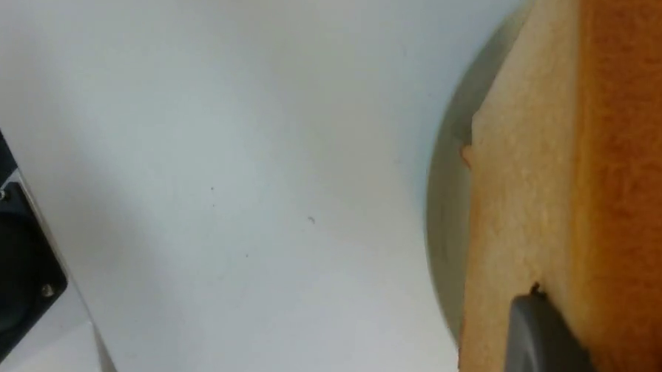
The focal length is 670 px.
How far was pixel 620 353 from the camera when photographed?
8.4 cm

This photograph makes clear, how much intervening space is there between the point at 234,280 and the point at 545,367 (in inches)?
9.81

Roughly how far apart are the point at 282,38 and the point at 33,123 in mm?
193

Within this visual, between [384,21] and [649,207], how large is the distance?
218 mm

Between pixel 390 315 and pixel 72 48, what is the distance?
0.844 ft

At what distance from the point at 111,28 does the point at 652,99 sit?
350 mm

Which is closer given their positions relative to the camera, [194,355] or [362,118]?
[362,118]

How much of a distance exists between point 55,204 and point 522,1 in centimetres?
29.0

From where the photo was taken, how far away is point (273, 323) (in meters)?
0.310

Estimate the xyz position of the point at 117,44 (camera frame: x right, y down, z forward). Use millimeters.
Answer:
(-121, -81, 379)

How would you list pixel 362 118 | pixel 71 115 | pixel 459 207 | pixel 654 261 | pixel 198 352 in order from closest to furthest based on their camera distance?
pixel 654 261 < pixel 459 207 < pixel 362 118 < pixel 198 352 < pixel 71 115

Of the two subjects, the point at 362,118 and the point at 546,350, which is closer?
the point at 546,350

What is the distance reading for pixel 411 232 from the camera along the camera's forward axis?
0.276m

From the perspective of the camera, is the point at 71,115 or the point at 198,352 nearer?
the point at 198,352

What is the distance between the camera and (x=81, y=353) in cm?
38.1

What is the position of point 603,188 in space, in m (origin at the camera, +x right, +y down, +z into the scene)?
(0.034, 0.000, 0.085)

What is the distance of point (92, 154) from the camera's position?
0.385 meters

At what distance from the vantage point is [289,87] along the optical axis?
314mm

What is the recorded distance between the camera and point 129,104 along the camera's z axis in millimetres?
372

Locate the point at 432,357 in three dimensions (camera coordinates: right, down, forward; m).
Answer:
(0.040, 0.068, 0.268)

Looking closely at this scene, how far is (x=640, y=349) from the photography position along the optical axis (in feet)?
0.276

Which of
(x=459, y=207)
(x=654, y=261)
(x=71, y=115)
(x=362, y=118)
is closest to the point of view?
(x=654, y=261)

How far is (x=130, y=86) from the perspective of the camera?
37.2 centimetres
